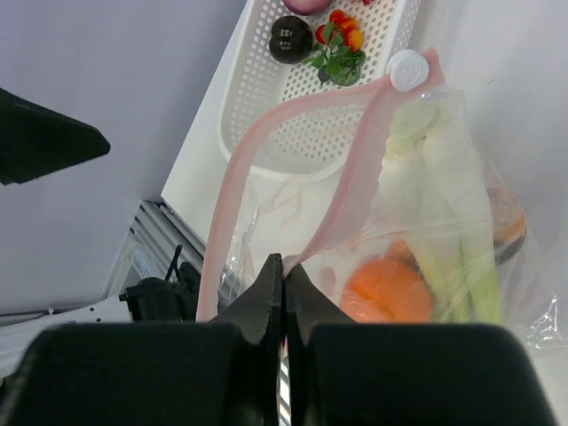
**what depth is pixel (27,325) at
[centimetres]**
About 42.0 centimetres.

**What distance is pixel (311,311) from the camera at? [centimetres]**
About 8.6 centimetres.

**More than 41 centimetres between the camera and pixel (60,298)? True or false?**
True.

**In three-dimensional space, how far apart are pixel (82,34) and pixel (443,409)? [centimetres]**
About 67.7 centimetres.

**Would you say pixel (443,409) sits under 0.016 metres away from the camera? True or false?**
False.

